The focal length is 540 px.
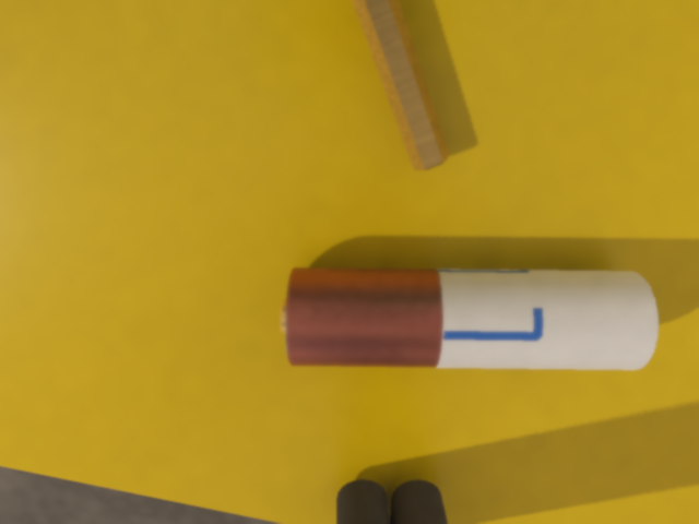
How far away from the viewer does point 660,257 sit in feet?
0.273

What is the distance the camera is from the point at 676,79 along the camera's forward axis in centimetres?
7.4

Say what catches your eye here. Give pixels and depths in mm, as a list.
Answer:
- battery (469,319): 72 mm

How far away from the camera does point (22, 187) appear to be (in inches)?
3.14

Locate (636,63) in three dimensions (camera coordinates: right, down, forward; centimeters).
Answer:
(3.8, -2.7, 7.3)

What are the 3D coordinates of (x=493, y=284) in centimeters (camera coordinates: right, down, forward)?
(2.0, 0.3, 7.5)

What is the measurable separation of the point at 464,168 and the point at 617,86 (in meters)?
0.023

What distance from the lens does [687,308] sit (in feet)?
0.284

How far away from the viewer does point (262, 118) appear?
7.6 cm

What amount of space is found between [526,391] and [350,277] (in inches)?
1.58

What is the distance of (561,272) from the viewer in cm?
7.8

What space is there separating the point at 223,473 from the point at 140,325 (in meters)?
0.033

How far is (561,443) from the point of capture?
0.319ft

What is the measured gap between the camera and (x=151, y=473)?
100 mm
